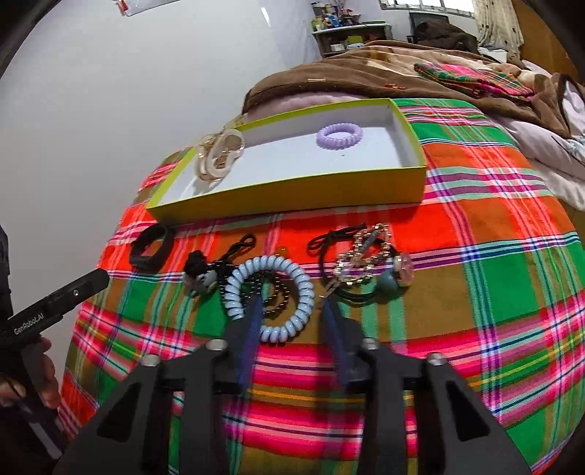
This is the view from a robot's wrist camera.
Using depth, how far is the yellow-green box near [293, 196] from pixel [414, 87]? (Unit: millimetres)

Around 481mm, point to point.

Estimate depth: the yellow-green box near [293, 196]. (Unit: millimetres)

I'd say 168mm.

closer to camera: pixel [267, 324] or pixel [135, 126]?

Looks like pixel [267, 324].

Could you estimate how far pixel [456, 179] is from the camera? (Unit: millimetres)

Its depth is about 147mm.

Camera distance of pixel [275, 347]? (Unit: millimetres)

Estimated at 119mm.

